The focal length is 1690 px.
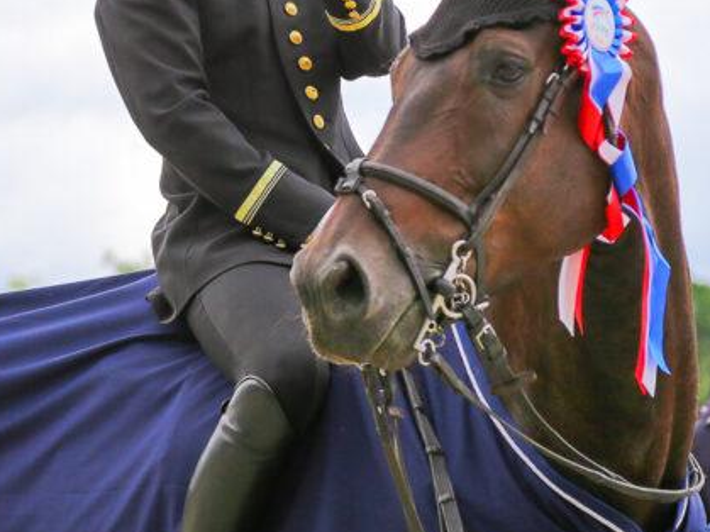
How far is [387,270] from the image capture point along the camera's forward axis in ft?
10.5

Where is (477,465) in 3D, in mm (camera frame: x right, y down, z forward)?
(277, 451, 3889)

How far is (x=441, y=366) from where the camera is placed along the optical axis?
3475 millimetres

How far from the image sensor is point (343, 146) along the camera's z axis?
4.72 metres

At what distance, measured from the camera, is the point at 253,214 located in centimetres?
425

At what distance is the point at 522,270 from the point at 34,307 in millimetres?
2219

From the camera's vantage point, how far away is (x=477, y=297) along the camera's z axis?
132 inches

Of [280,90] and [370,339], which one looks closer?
[370,339]

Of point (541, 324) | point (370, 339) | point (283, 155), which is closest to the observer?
point (370, 339)

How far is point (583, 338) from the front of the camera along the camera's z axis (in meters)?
3.73

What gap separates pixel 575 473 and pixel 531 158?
2.51 ft

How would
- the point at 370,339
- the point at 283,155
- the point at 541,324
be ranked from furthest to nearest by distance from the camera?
1. the point at 283,155
2. the point at 541,324
3. the point at 370,339

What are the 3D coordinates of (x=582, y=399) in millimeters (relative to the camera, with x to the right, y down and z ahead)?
(503, 293, 3792)

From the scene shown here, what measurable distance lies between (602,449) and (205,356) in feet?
3.91

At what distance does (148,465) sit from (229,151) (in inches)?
32.5

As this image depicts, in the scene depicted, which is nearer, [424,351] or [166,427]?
[424,351]

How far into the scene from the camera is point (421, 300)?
127 inches

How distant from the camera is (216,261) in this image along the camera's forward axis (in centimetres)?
436

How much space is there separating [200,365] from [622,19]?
1524mm

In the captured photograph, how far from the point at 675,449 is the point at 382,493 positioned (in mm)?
685

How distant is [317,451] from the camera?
405 centimetres

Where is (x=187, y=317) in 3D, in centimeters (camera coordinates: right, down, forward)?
(-44, 14, 449)

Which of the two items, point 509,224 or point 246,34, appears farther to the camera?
point 246,34
